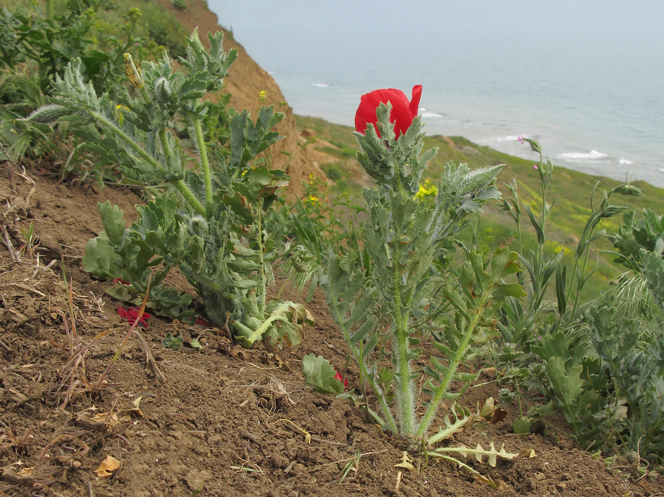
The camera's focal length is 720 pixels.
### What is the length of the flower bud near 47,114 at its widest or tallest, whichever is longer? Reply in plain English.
The length of the flower bud near 47,114 is about 1.9 inches.

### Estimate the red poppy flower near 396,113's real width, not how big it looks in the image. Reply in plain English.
To grasp the red poppy flower near 396,113, the gripper must open about 2.2 inches.

